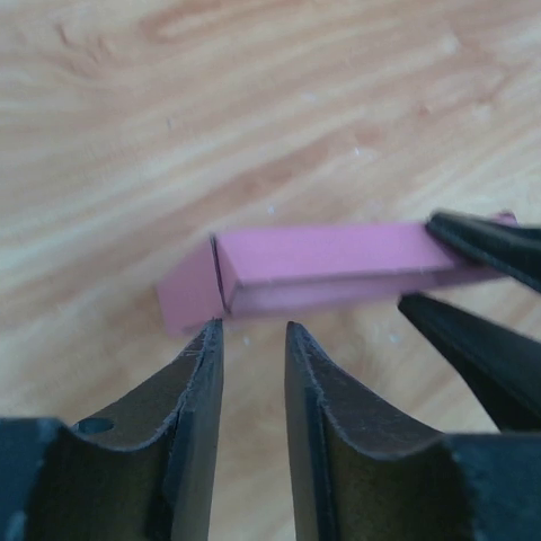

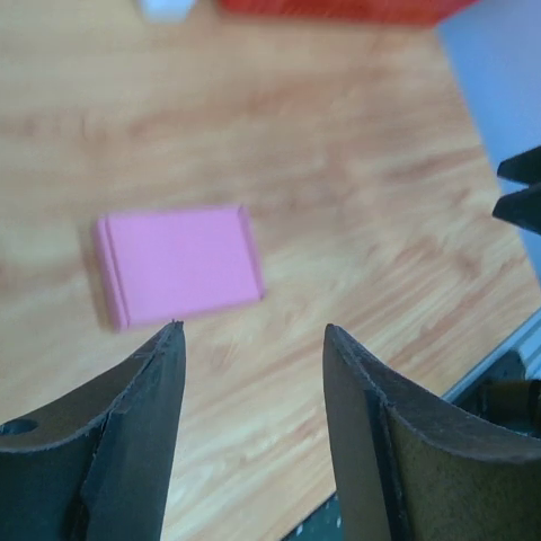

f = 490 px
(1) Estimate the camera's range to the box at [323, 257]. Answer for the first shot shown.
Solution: 15.2 centimetres or so.
